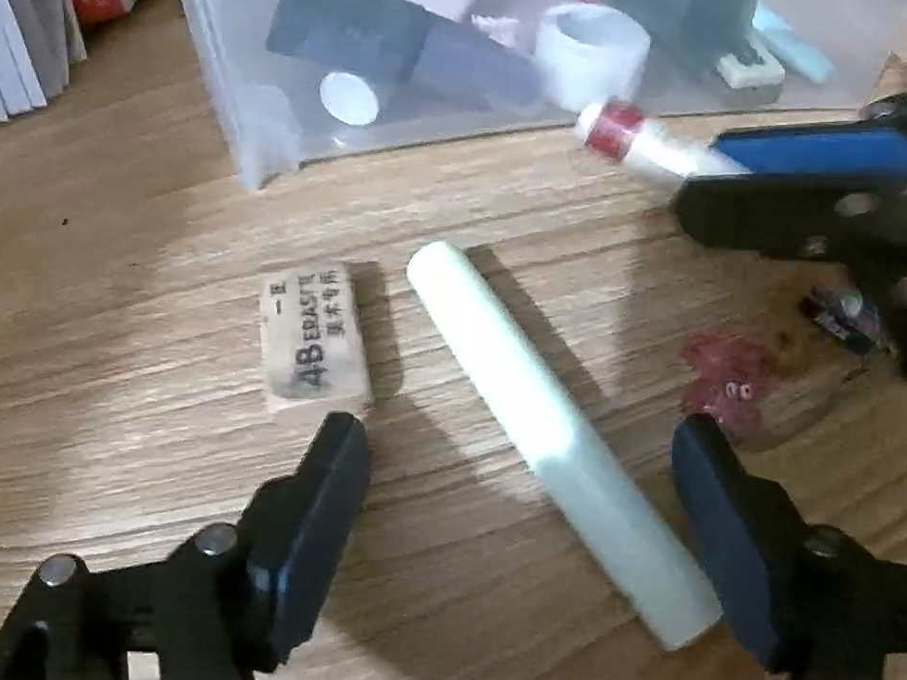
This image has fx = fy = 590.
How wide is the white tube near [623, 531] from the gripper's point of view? A gripper closing on the white tube near [623, 531] needs an opening of about 1.5 centimeters.
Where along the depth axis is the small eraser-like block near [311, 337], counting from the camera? The z-distance from the camera to the small eraser-like block near [311, 337] is 12.9 centimeters.
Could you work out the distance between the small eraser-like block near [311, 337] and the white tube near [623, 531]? The vector from the small eraser-like block near [311, 337] to the white tube near [623, 531] has a length of 8.1 centimeters.
